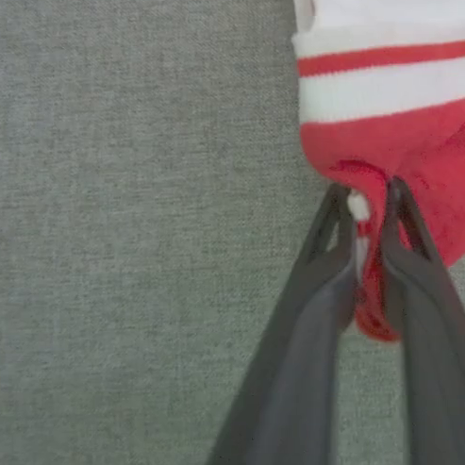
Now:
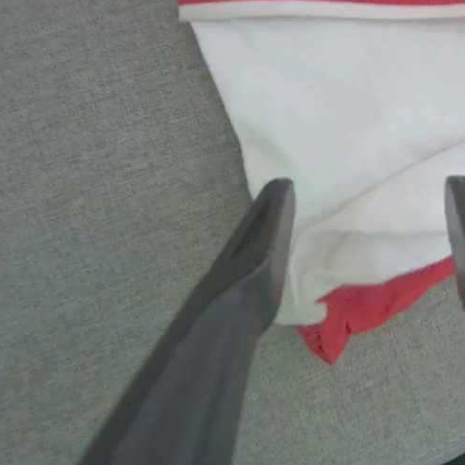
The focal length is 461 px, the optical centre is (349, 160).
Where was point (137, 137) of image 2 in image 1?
[226, 319]
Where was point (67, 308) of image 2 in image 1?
out of view
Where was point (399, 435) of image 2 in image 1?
out of view
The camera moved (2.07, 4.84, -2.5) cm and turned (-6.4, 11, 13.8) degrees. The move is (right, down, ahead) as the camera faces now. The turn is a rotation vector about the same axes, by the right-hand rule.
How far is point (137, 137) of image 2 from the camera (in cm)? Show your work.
Match in image 1: (226, 319)
Lens distortion: small
Without the rotation = (226, 319) rotated by (6.4, -11, -13.8) degrees = (170, 308)
Parallax in y = 308 - 137 = 171 px
Pixels from centre = 308 - 160 = 148 px
Depth = (focal length * move down - pixels from centre * move ahead) / parallax = (461 * 4.84 - 148 * (-2.5)) / 171 = (2231.24 - (-370)) / 171 = 2601.24 / 171 = 15.2 cm
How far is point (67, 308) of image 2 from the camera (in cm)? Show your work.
Match in image 1: out of view, so can't triangulate
Depth by eye ≈ 14.5 cm
